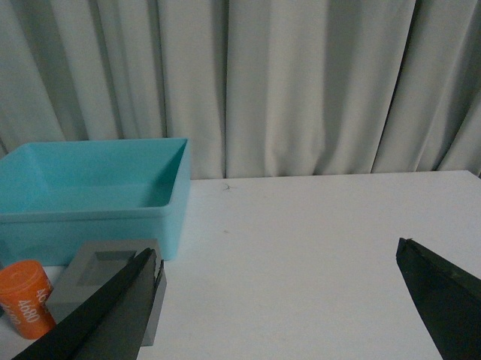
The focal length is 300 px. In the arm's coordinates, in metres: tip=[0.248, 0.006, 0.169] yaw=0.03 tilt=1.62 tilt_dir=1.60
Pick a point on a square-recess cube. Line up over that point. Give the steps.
Square-recess cube: pixel (98, 278)
Where the gripper would land: below the image
Offset right in the image ~ -0.176 m
Offset up in the image ~ 0.173 m
Image right, in the arm's axes = (cos(yaw), sin(yaw)) = (cos(0.03), sin(0.03)) = (1.000, 0.030)
Image up, in the arm's axes = (-sin(yaw), cos(yaw)) = (-0.030, 1.000)
Move = offset right * image right + offset up * image up = -0.176 * (1.000, 0.030) + 0.173 * (-0.030, 1.000) = (-0.181, 0.168) m
Goal = tip + move = (0.248, 0.006) + (-0.181, 0.168) = (0.067, 0.174) m
Length of the move = sqrt((-0.181)**2 + 0.168**2) = 0.247 m
Lined up before moving (within 0.02 m)? 0.247 >= 0.02, so no
